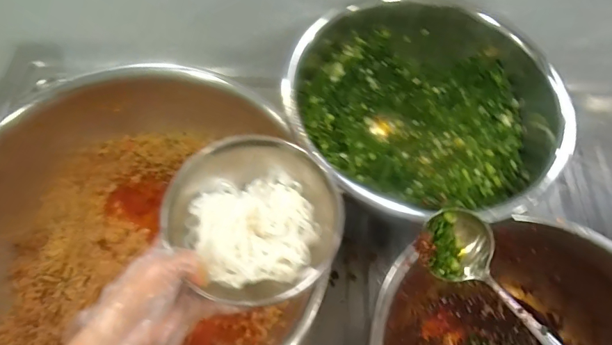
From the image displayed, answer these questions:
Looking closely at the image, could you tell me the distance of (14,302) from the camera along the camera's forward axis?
0.507 metres

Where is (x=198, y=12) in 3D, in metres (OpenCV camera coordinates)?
(-0.188, -0.280, 0.693)

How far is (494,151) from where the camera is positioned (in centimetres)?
56.2

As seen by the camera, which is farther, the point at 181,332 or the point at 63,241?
the point at 63,241

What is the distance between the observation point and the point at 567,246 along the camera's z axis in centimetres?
52.7

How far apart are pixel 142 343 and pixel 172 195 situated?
138 millimetres

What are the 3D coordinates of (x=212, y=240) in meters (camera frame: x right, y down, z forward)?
(-0.088, 0.064, 0.373)

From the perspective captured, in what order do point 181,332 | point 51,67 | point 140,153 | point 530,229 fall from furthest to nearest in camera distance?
point 51,67, point 140,153, point 530,229, point 181,332

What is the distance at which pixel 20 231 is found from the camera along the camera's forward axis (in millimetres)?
542

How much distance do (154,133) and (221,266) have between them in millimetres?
363

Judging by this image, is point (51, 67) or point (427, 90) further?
point (51, 67)

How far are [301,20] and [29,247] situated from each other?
53.6cm

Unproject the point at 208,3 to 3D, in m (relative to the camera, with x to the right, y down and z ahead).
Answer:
(-0.169, -0.292, 0.685)

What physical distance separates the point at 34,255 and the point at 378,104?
1.926 feet

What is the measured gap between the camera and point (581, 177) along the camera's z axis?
2.210 feet

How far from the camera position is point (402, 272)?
0.443m

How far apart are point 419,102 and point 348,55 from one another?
0.508 feet

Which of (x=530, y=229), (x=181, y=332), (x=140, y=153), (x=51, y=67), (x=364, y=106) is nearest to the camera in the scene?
(x=181, y=332)

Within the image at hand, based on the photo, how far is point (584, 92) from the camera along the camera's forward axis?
74.1 centimetres

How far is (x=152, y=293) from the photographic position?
0.315m

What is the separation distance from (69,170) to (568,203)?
0.783m

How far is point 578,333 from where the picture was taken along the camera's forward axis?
1.729ft
